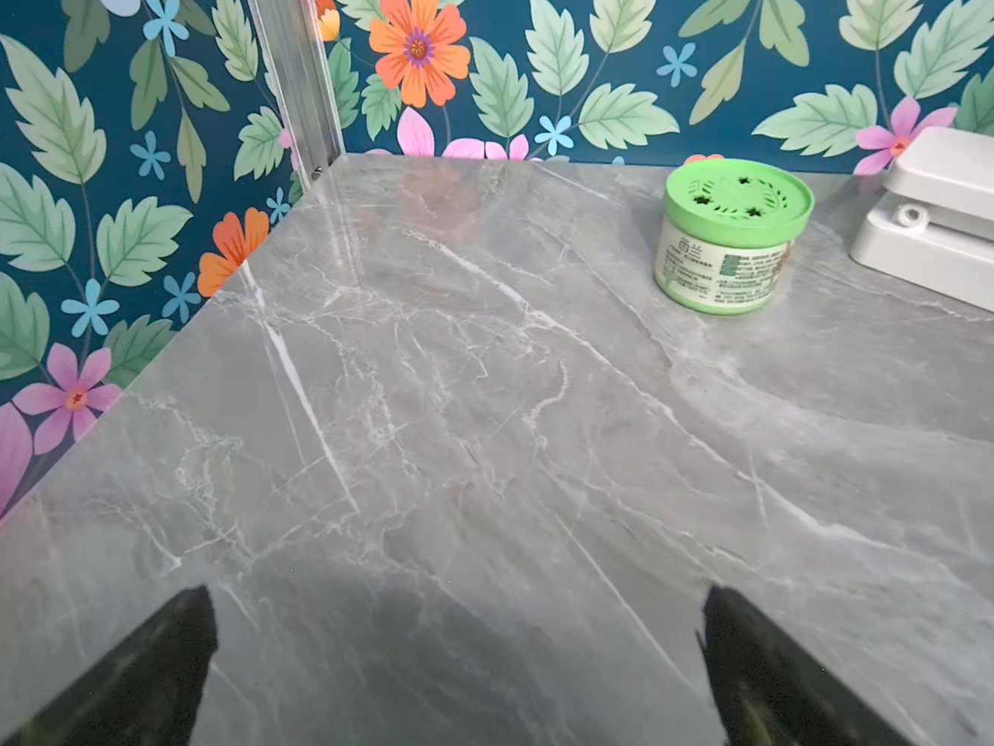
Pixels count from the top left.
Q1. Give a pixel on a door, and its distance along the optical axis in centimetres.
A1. I can't find the door in this picture.

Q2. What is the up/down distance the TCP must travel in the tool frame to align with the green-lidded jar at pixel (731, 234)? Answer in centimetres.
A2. 1.4 centimetres up

